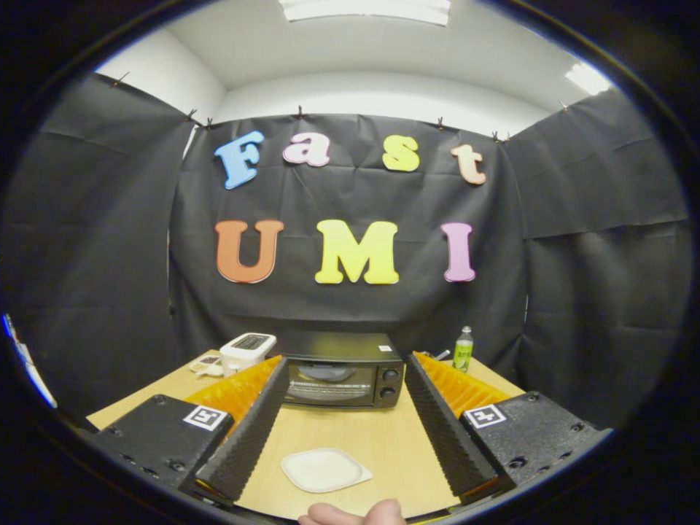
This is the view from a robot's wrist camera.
Q: Depth reading at the closed black toaster oven at (x=341, y=370)?
A: The depth is 19.3 in.
Q: Quick one: the surface at (x=243, y=311) or the bench at (x=378, y=437), which is farther out from the camera?
A: The surface at (x=243, y=311) is the farther one.
Q: Is the surface at (x=277, y=370) more than 10 in from where the picture was taken?
A: no
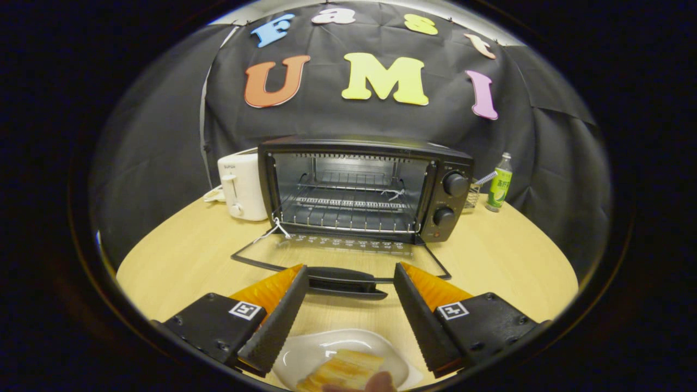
Q: Depth reading at the surface at (x=207, y=248)?
A: The depth is 10.2 in.
Q: Quick one: the surface at (x=379, y=275) or the toaster oven at (x=365, y=188), which is farther out from the camera?
A: The toaster oven at (x=365, y=188) is the farther one.
Q: Is the surface at (x=474, y=203) more than 6.8 in from where the picture was taken?
A: yes
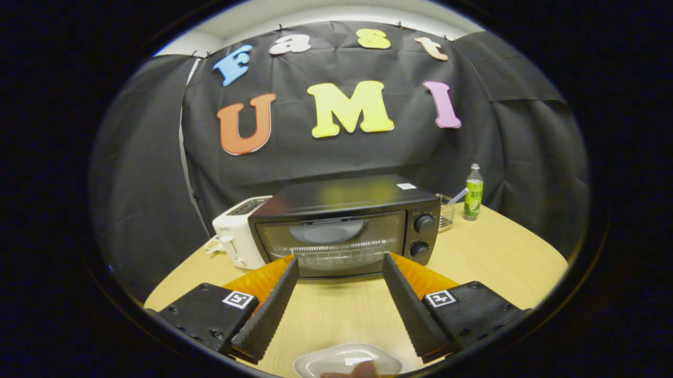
Q: Depth reading at the toaster oven at (x=344, y=228)?
A: The depth is 10.1 in.
Q: Quick one: the green bottle at (x=472, y=193) or the white toaster at (x=240, y=236), which is farther out from the camera?
A: The green bottle is the farther one.
Q: Is the surface at (x=439, y=181) more than 16 in from where the picture was taken?
A: yes
